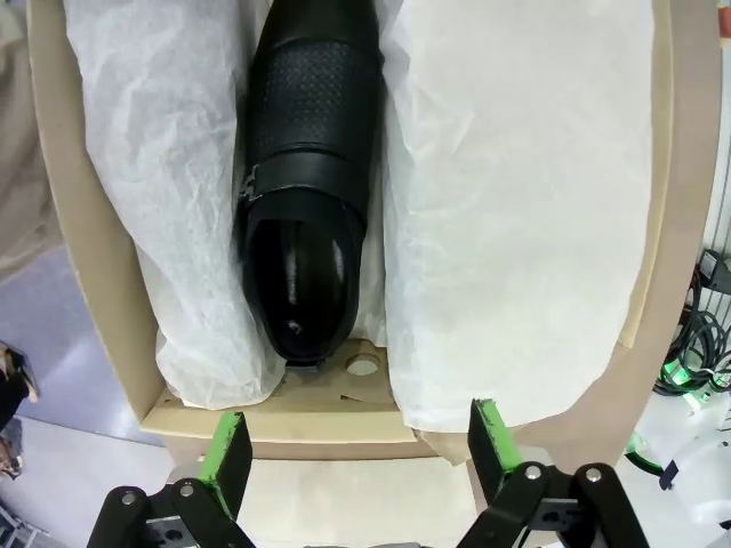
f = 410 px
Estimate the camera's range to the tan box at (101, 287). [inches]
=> 9.7
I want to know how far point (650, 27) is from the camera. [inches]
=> 6.1
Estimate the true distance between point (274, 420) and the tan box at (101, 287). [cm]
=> 15.8
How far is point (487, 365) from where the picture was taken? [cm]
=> 25.0
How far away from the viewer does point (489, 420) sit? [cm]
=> 11.7
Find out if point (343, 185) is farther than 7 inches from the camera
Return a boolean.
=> true
